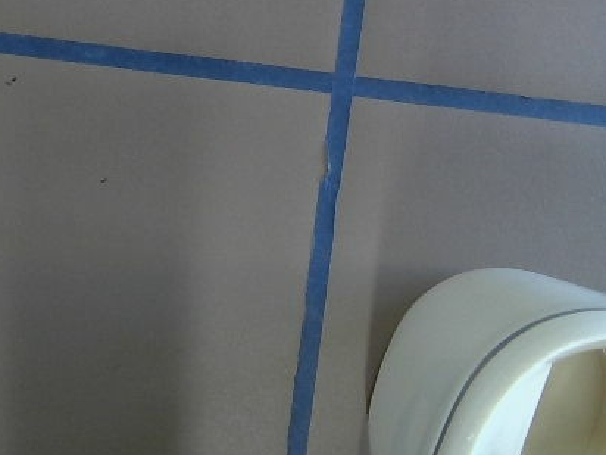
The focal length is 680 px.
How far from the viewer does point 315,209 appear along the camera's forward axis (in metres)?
0.334

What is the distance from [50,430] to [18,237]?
97mm

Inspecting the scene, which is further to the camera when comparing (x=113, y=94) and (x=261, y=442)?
(x=261, y=442)

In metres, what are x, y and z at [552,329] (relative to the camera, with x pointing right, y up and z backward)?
(0.075, -0.030, -0.212)

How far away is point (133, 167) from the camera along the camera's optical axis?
1.070ft

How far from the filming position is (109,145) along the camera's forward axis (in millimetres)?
324

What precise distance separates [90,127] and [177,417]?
0.149m

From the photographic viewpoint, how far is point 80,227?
0.328 metres

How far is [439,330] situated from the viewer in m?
0.279

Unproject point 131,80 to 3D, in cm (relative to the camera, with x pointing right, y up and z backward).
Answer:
(-8.3, 7.1, -32.2)

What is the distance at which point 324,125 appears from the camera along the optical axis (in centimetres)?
32.9

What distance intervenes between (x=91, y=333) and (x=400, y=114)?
0.186 m

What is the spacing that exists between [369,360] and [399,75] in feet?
0.460

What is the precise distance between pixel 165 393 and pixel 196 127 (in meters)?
0.133

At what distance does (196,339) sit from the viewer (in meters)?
0.337

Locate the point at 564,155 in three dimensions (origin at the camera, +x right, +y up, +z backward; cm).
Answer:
(12.7, 3.5, -33.8)

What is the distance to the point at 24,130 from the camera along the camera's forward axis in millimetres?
321

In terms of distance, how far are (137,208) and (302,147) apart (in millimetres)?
86

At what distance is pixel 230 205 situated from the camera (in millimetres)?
331
